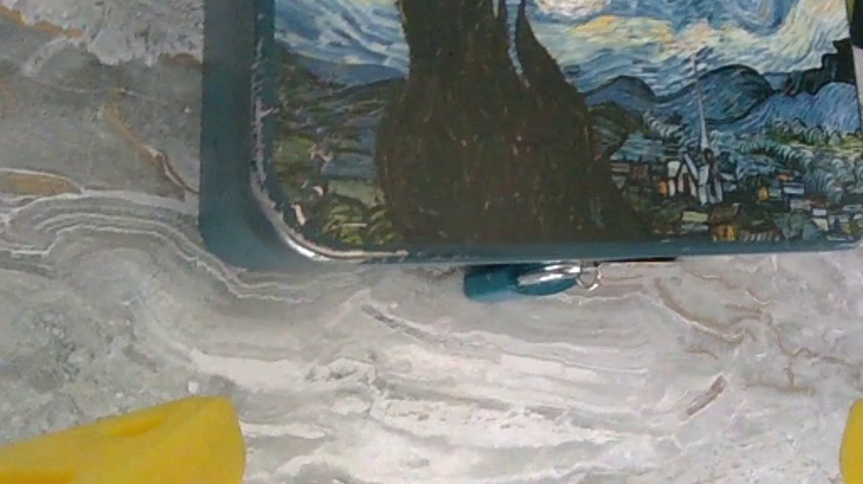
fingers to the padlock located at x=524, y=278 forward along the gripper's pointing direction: 0.082 meters
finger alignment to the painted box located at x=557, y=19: 0.005 meters right, 0.043 meters up
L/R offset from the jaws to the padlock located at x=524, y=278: 0.002 meters left
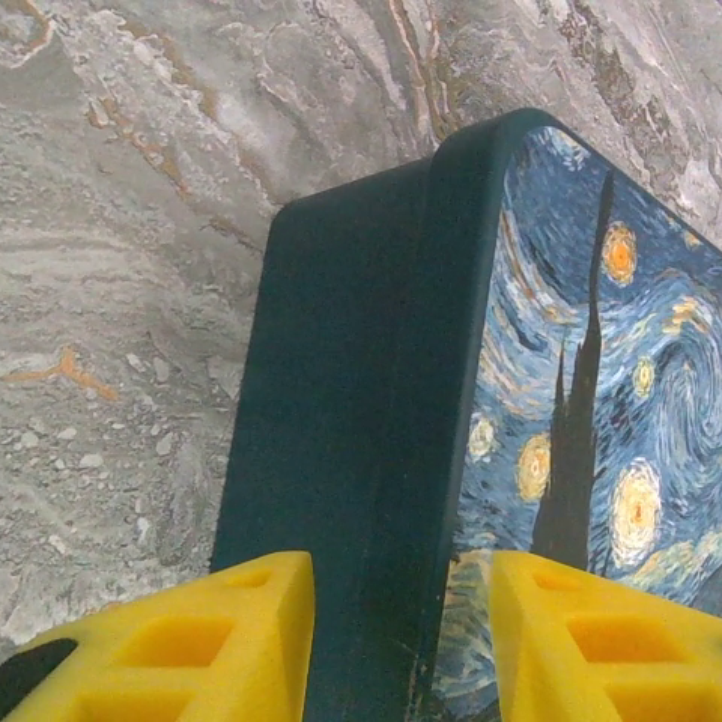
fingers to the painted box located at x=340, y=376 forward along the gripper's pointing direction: 0.032 meters
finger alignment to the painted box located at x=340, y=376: 0.010 meters left, 0.019 meters up
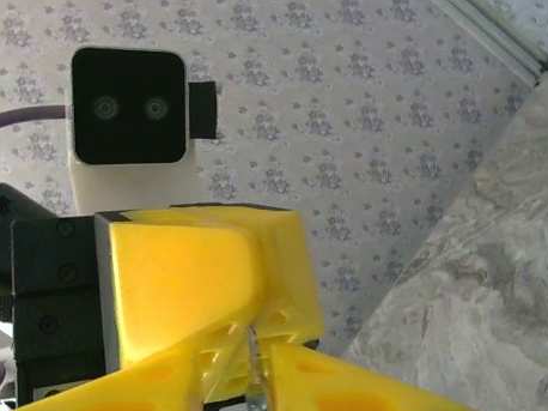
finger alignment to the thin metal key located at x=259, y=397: 0.004 meters right, 0.003 meters down
